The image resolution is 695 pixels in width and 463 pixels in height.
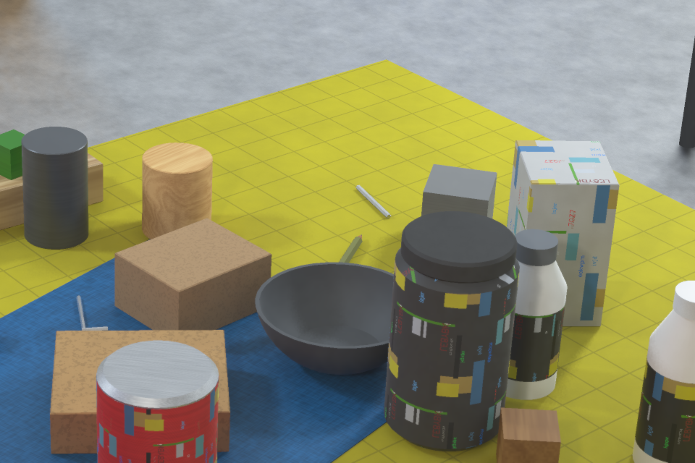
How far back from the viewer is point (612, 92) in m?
3.367

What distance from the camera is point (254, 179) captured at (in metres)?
1.635

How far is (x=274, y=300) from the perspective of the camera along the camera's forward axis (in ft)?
4.576

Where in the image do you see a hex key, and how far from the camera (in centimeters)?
(82, 317), 140.9 centimeters

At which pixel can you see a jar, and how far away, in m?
[451,330], 1.234 m

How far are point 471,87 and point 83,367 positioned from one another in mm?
2124

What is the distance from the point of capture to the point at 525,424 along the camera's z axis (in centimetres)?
125.4

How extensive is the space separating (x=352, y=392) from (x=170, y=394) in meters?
0.242

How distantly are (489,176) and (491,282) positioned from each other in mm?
327

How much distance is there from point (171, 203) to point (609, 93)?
6.449 feet

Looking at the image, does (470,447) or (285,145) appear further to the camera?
(285,145)

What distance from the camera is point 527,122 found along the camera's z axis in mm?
3234

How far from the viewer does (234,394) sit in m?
1.334

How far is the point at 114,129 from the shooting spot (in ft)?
10.254

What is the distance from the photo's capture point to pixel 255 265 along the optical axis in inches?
55.65

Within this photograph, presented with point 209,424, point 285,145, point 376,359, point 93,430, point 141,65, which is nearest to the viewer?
point 209,424

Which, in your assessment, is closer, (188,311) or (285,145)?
(188,311)

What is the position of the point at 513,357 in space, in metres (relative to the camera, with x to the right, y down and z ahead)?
(0.117, 0.088, 1.334)

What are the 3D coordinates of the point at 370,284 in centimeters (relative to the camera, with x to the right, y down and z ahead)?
(1.7, 4.0, 141.8)
